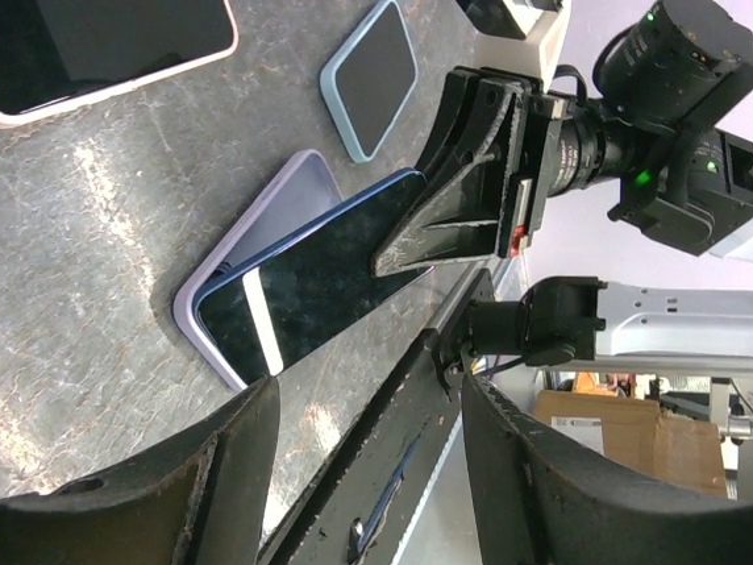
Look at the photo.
The lilac case near column 302, row 194 lies at roughly 342 mm from the camera.
The pink case near column 3, row 121 lies at roughly 179 mm from the camera.
The phone near column 26, row 59 lies at roughly 186 mm from the camera.
The off-center distance of the lilac case near column 302, row 194 from the gripper centerline is 46 mm to the left.
